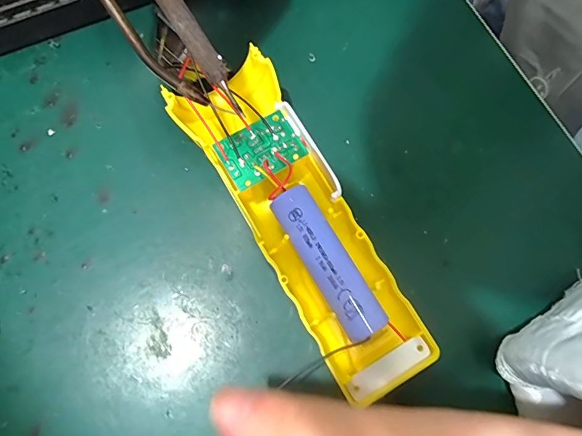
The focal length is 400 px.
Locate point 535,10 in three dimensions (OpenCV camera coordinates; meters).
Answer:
(0.138, -0.117, 0.226)

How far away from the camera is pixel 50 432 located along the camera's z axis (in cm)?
16.8

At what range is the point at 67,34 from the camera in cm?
22.5

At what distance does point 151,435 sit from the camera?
0.169m

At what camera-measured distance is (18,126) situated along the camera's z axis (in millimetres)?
209

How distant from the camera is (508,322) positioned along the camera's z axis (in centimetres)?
18.1

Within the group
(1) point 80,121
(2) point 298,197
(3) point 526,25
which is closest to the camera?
(2) point 298,197

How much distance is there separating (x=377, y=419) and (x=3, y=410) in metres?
0.160

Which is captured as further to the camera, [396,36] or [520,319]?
[396,36]

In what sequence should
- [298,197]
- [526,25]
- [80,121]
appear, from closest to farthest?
[298,197]
[80,121]
[526,25]

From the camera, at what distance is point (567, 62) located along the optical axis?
0.237 metres

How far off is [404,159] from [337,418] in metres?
0.131

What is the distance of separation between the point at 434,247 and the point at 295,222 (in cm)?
7.4

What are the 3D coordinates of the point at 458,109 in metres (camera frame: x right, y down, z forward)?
(0.089, -0.058, 0.213)

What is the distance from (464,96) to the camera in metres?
0.215

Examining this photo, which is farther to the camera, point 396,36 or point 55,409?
point 396,36

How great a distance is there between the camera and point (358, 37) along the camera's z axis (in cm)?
22.6

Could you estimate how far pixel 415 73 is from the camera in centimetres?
22.0

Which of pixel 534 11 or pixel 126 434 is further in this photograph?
pixel 534 11

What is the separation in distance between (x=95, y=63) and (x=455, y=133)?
19.7 cm

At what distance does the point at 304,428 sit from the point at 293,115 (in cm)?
12.5

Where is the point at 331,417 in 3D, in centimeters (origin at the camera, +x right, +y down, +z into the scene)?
(1.2, 5.8, 11.7)

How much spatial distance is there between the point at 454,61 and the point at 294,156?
116mm
